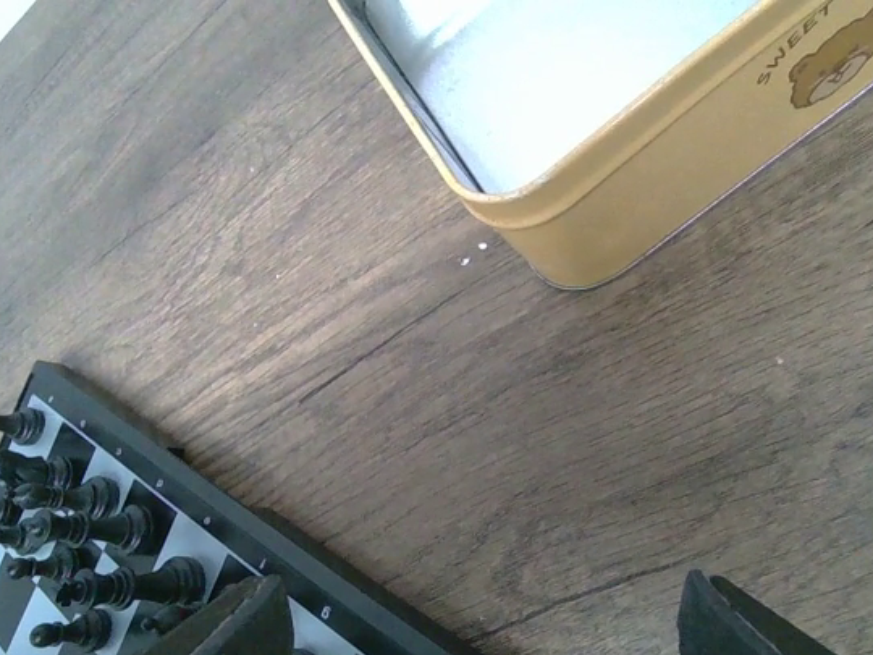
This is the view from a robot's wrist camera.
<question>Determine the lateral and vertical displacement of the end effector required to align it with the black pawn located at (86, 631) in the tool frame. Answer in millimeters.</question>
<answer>It's 146 mm left and 108 mm down in the gripper's frame.</answer>
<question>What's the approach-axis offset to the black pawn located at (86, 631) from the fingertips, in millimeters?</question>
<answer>Close to 97 mm.</answer>
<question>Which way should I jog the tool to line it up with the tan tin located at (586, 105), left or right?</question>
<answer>right</answer>
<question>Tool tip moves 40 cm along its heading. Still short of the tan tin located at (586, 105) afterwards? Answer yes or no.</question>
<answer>No</answer>
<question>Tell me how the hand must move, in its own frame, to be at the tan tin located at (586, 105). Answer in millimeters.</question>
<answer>In the end effector's own frame, reaching the tan tin located at (586, 105) takes a move of 33 mm right, 68 mm up and 153 mm forward.</answer>
